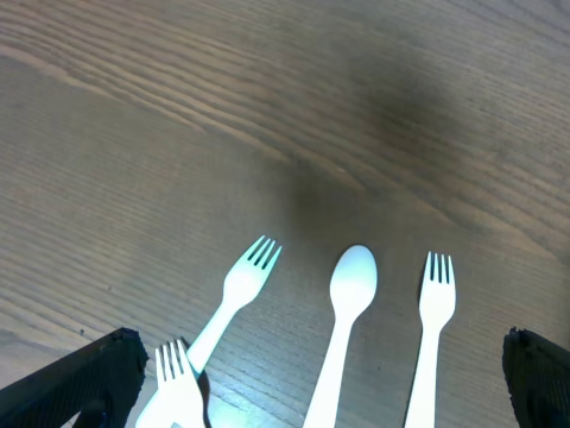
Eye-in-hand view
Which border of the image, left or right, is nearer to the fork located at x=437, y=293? Right.
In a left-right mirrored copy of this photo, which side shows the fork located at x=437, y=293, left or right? Left.
